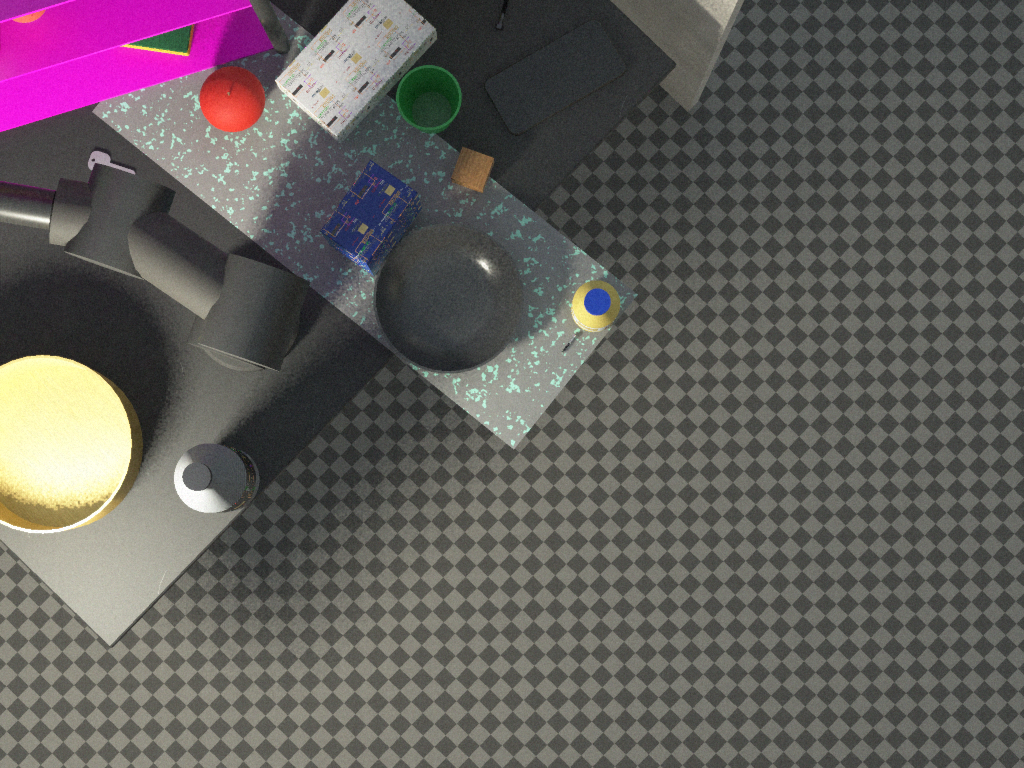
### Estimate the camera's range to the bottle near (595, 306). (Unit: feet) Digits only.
9.9

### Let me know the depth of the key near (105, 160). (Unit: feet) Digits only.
10.3

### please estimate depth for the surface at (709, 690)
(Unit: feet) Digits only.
12.5

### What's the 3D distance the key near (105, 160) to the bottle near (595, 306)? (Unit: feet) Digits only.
2.0

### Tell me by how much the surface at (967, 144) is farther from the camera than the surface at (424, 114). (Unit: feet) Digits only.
2.3

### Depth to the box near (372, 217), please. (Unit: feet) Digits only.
9.7

